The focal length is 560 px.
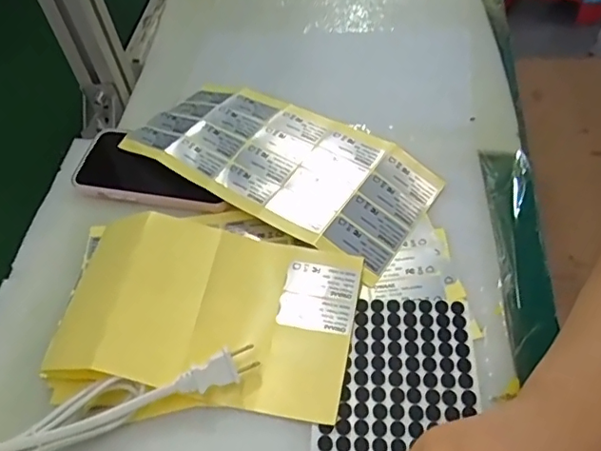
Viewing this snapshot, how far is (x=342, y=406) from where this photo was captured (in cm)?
37.3

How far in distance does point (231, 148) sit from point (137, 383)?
221 mm

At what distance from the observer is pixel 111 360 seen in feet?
1.20

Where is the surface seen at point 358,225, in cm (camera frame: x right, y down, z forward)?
(4.5, 0.0, 44.4)

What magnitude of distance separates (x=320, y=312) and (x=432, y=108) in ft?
0.82

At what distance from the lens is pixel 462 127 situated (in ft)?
1.75

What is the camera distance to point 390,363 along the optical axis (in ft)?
1.27

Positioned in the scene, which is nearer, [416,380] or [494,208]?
[416,380]

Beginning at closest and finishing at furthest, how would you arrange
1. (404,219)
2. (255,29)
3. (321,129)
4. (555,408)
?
1. (555,408)
2. (404,219)
3. (321,129)
4. (255,29)

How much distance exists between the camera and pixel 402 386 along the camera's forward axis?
0.38m

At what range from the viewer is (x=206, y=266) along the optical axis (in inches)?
16.24

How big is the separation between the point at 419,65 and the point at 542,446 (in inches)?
14.91

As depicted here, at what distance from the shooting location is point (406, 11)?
0.65 meters

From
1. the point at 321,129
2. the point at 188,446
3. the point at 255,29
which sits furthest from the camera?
the point at 255,29

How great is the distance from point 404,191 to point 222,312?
0.18 meters

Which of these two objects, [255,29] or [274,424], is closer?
[274,424]

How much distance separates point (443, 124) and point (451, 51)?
8.3cm

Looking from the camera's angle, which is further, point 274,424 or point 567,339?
point 274,424

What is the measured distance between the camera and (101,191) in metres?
0.50

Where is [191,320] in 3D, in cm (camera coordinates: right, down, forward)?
(-7.6, 6.6, 39.3)

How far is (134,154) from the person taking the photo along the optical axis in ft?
1.67

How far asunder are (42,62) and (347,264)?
0.42 meters

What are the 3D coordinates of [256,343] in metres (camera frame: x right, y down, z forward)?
(-0.031, 0.083, 0.395)
